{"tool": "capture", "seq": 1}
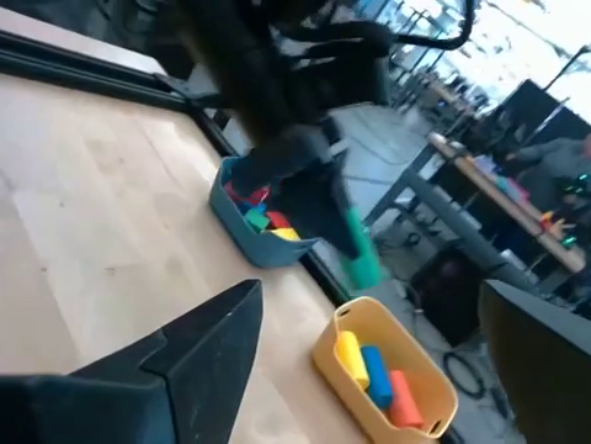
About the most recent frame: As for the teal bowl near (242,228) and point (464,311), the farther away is point (464,311).
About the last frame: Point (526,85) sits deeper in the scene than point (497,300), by 3.37 metres.
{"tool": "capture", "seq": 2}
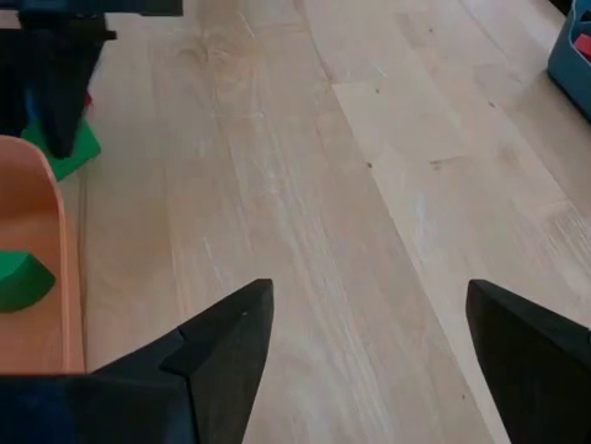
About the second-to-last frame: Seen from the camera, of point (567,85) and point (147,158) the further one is point (567,85).
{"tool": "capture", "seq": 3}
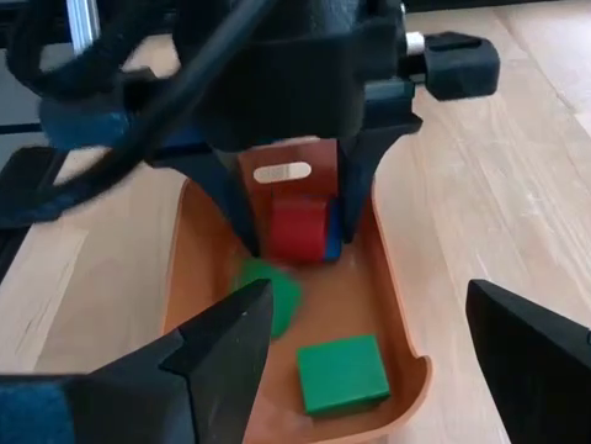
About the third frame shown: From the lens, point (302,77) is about 0.10 metres away.
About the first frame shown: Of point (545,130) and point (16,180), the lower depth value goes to point (16,180).
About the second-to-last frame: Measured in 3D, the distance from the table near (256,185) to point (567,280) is 0.21 metres.
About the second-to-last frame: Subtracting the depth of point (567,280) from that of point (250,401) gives -0.15 metres.
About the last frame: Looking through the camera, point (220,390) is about 0.07 metres away.
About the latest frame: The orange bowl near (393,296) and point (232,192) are 0.09 metres apart.
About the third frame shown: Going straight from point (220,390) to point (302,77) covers 0.08 metres.
